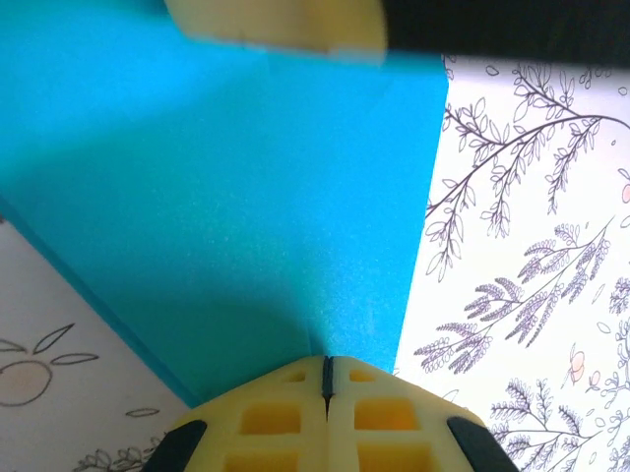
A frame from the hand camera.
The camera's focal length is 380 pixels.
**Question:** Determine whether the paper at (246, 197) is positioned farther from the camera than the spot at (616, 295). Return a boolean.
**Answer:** false

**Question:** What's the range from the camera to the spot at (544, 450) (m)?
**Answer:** 0.155 m

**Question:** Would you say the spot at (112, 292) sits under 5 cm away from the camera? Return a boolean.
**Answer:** false

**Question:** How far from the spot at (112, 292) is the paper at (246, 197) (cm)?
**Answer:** 3.1 cm

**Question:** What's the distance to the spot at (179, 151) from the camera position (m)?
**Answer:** 0.072 m

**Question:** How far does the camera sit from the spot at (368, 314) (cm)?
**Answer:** 9.9 cm

